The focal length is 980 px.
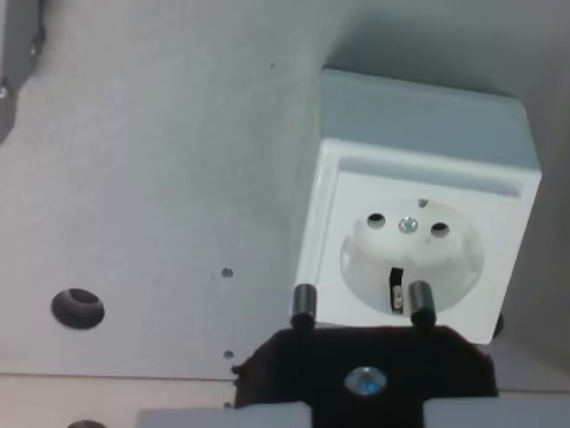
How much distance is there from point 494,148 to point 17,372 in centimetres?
19.5

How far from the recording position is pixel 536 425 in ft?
0.344

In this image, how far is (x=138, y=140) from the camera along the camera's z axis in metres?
0.311

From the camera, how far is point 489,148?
26.8cm

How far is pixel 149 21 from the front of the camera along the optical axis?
0.290m

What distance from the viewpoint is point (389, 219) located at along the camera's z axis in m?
0.283

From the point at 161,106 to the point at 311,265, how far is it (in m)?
0.072

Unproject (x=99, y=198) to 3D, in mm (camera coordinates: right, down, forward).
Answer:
(-60, -5, 323)

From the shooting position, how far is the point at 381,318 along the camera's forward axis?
0.932 feet

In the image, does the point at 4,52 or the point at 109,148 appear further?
the point at 109,148

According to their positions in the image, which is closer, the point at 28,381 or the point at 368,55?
the point at 368,55

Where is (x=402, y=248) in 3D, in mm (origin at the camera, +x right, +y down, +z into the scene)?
(35, 10, 289)

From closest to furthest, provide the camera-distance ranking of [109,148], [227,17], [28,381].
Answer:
1. [227,17]
2. [109,148]
3. [28,381]

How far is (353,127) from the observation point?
0.872 feet

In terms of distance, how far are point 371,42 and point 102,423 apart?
0.589 ft

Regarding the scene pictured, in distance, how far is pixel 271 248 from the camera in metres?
0.330

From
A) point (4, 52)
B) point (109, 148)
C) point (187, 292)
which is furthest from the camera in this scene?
point (187, 292)

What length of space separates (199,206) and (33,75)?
0.066m

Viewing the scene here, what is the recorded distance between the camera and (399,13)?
28.5cm

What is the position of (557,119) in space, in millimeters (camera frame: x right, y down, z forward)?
(85, -30, 300)

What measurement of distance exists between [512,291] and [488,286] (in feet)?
0.207

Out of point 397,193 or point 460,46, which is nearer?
point 397,193

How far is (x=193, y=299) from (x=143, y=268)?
0.021 m
